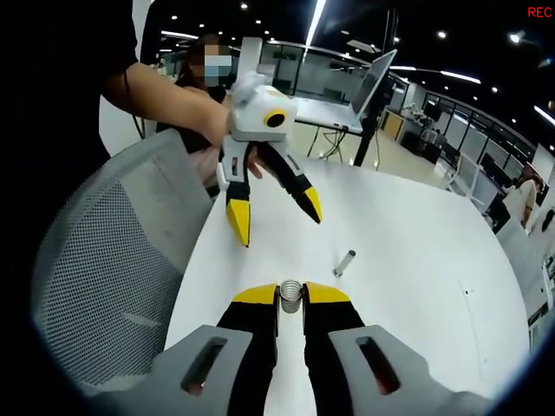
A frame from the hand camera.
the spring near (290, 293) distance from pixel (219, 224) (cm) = 23.4
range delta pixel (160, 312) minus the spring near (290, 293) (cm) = 6.9
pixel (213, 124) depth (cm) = 22.8
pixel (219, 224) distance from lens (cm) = 31.3
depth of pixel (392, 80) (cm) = 402.4
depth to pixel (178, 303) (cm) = 19.0
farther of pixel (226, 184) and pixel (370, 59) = pixel (370, 59)
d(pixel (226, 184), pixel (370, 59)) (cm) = 600.8
